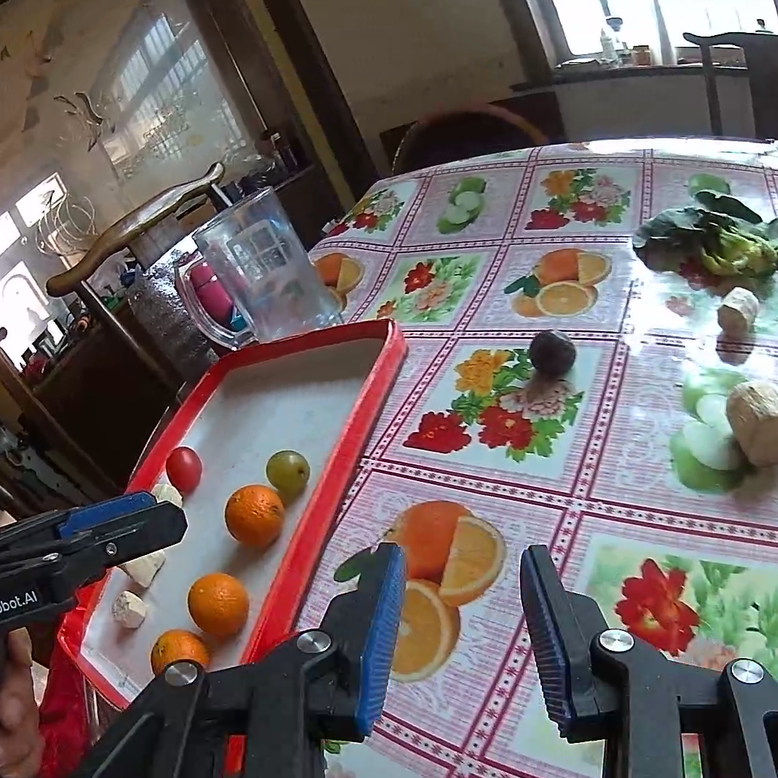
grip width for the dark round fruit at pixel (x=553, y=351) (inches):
1.0
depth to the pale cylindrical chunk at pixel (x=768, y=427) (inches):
6.4
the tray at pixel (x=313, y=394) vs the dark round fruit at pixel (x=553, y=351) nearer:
dark round fruit
